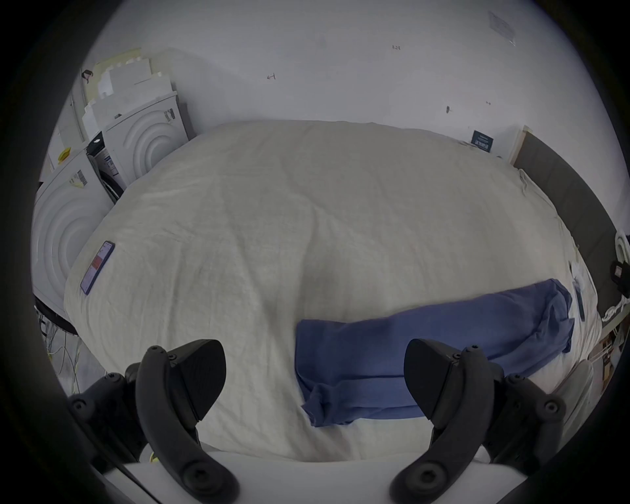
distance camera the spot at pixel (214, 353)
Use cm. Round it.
8 cm from the camera.
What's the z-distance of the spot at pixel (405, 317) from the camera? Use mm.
The depth is 211 mm.
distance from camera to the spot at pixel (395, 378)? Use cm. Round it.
17 cm.
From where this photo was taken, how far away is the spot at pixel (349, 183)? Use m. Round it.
Looks like 0.39 m.
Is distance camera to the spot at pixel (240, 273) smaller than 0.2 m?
No
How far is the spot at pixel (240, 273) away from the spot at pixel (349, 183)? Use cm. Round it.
Approximately 30 cm.
